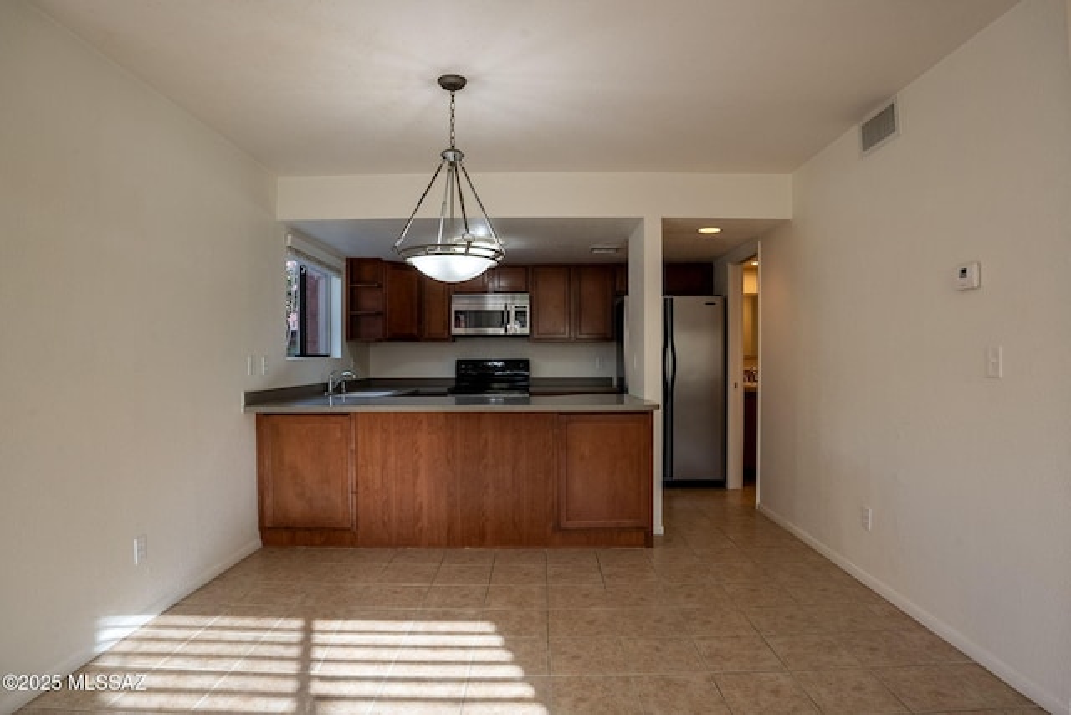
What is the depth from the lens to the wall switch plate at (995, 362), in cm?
201.2
